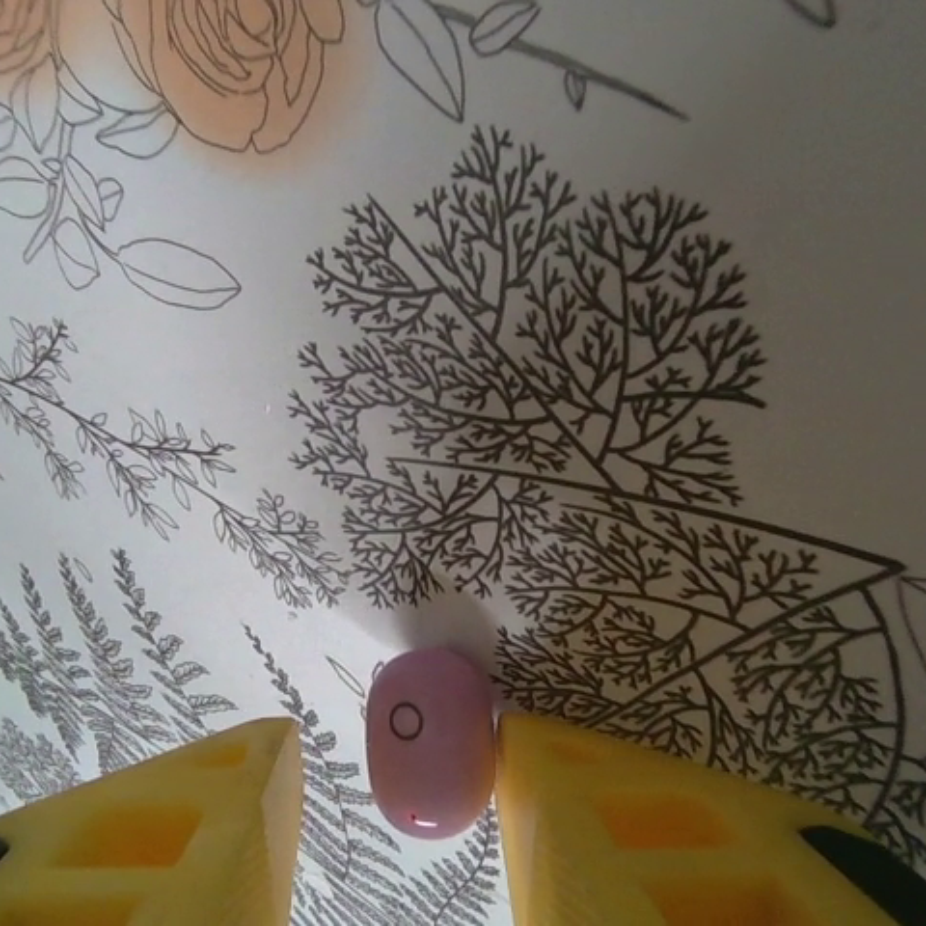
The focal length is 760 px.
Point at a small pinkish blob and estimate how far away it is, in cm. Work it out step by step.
Location: (429, 703)
Edge pixels: (431, 649), (431, 838)
Apparent size = 838 − 649 = 189 px
Real size ≈ 2.2 cm
Depth = focal length × real size / apparent size = 760 × 2.2 / 189 = 8.8 cm
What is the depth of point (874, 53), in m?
0.049
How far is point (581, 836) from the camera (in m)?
0.063
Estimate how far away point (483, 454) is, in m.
0.080
